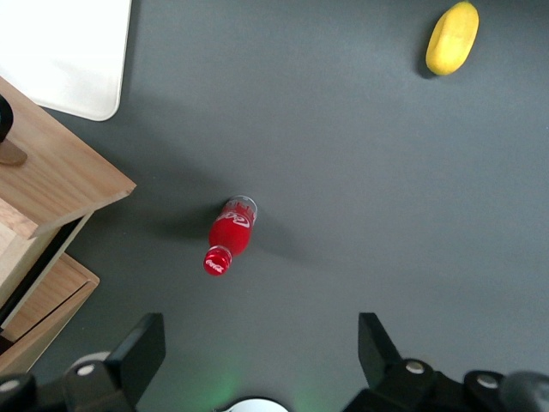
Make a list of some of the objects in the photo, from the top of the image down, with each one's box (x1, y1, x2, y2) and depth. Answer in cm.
1. white tray: [0, 0, 131, 121]; 47.0 cm
2. yellow mango: [425, 1, 480, 76]; 42.2 cm
3. wooden drawer cabinet: [0, 77, 135, 374]; 23.7 cm
4. red coca-cola bottle: [203, 196, 257, 276]; 41.1 cm

